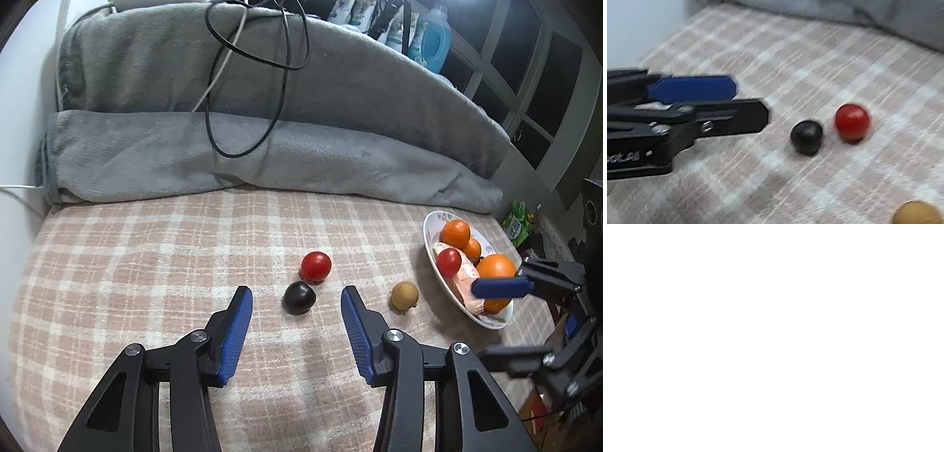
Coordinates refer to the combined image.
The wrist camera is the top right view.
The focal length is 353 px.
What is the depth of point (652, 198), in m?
0.245
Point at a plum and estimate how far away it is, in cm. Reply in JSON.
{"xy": [806, 136], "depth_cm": 23.9}
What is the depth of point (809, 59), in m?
0.312
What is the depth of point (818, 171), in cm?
23.8
